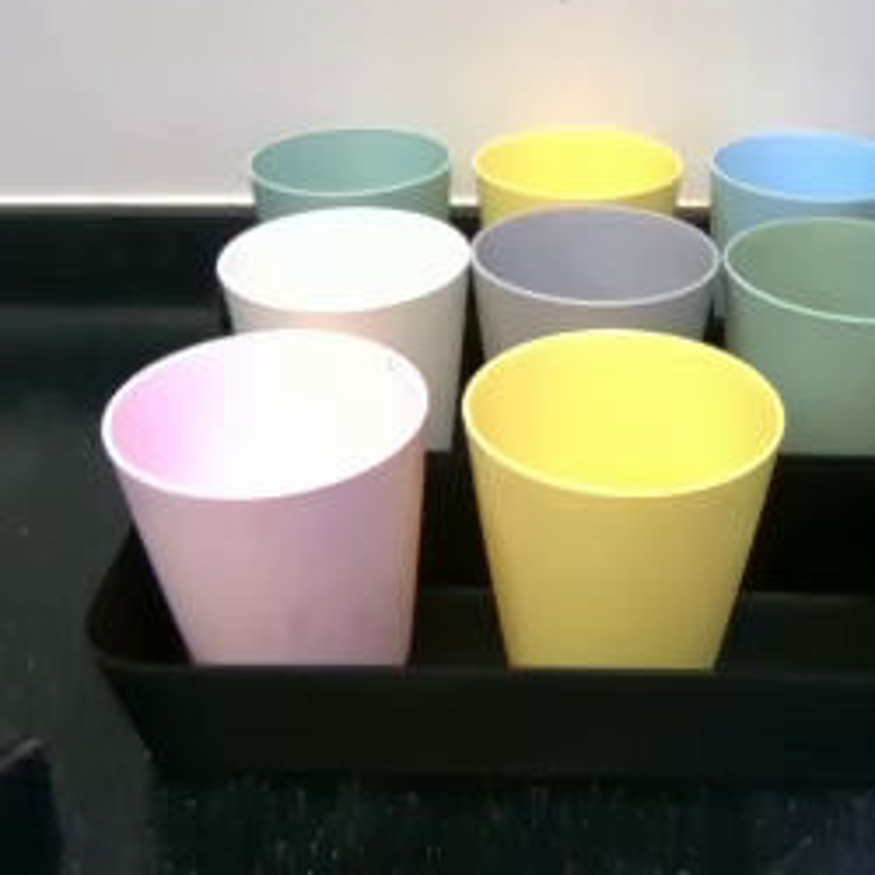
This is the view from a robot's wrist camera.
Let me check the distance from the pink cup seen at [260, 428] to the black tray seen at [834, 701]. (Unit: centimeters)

Around 15.4 centimeters.

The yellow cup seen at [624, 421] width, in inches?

Around 2.5 inches.

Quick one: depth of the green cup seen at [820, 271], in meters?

Around 0.358 meters.

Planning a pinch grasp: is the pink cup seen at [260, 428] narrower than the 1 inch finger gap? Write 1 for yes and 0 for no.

0

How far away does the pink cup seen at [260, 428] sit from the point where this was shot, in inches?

Around 11.3 inches.

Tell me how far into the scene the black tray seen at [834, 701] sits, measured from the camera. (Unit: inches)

Around 10.1 inches.

